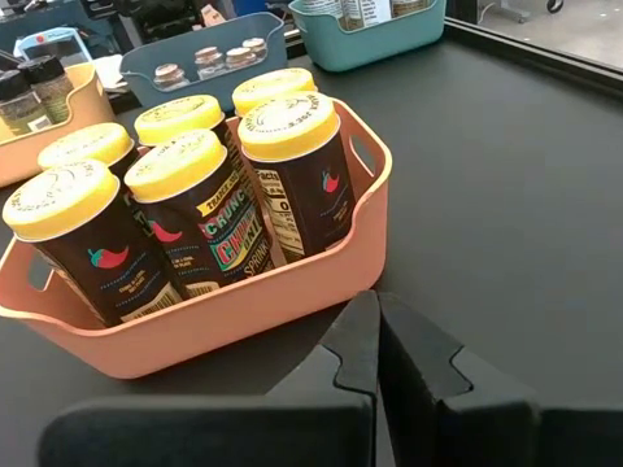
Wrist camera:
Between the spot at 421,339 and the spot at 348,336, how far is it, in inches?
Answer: Close to 0.5 inches.
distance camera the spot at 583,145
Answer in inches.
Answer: 12.4 inches or so.
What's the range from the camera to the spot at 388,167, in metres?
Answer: 0.202 metres from the camera.
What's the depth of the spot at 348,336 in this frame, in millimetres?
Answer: It's 77 millimetres away.
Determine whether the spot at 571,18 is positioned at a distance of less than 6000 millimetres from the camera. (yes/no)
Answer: yes
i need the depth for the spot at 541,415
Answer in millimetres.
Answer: It's 34 millimetres away.
